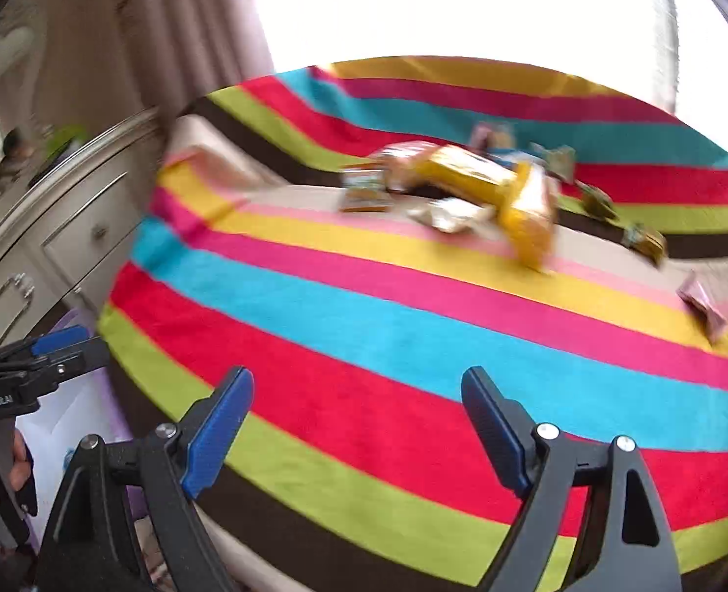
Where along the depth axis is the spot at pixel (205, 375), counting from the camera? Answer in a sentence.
Seen from the camera, the spot at pixel (205, 375) lies at a depth of 228 mm.

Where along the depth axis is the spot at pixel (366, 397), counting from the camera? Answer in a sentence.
Seen from the camera, the spot at pixel (366, 397) lies at a depth of 200 mm.

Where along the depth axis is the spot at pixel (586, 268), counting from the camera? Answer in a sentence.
Seen from the camera, the spot at pixel (586, 268) lies at a depth of 246 mm.

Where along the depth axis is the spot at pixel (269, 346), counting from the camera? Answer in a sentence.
Seen from the camera, the spot at pixel (269, 346) lies at a depth of 240 mm.

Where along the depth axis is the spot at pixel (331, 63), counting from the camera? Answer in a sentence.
Seen from the camera, the spot at pixel (331, 63) lies at a depth of 455 mm.

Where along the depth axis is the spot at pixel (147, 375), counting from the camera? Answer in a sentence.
Seen from the camera, the spot at pixel (147, 375) lies at a depth of 233 mm.

